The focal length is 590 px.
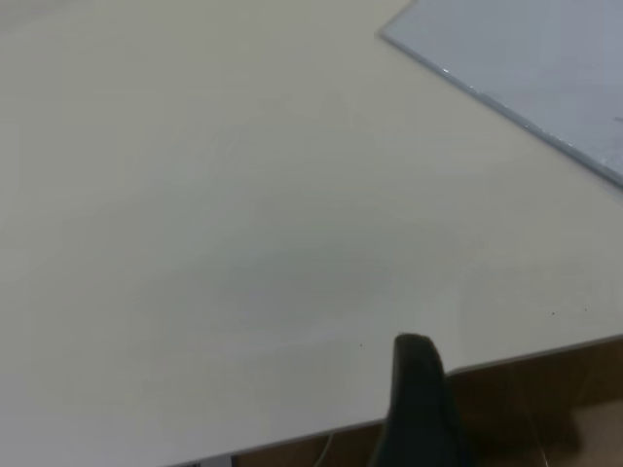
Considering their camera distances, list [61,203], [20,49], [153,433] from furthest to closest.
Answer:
[20,49], [61,203], [153,433]

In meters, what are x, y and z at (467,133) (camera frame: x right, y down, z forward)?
(0.139, -0.100, 0.557)

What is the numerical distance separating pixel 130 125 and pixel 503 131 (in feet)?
1.155

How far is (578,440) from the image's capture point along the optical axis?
121.3 cm

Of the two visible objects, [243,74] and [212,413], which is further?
[243,74]

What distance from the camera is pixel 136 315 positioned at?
490 millimetres

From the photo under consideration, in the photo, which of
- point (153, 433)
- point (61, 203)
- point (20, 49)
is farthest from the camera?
point (20, 49)

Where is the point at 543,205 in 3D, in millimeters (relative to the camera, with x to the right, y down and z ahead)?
(195, -30, 521)

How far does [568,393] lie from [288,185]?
96.2cm

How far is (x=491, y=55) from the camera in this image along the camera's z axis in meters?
0.595

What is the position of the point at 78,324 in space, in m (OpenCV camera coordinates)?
(-0.195, 0.068, 0.489)

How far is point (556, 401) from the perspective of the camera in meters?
1.240

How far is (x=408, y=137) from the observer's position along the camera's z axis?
557 mm

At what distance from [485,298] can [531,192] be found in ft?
0.366

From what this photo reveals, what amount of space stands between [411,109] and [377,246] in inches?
5.89

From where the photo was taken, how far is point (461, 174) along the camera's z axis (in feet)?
1.764

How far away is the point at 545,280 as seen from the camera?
49.0 cm

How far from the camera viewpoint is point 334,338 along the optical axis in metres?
0.475

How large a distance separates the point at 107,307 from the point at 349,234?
21.1 cm

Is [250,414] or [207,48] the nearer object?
[250,414]

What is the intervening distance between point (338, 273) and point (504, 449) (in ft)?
2.908

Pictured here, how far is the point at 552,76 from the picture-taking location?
0.582 metres

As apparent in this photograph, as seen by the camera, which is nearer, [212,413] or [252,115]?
[212,413]
